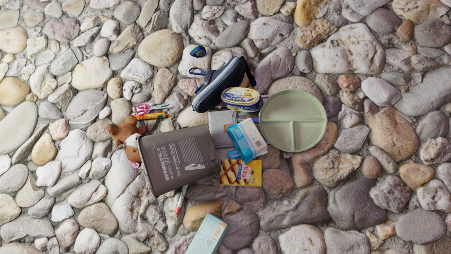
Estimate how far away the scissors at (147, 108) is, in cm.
122.9
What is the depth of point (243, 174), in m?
1.07
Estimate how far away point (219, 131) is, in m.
1.12
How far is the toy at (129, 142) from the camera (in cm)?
115.7
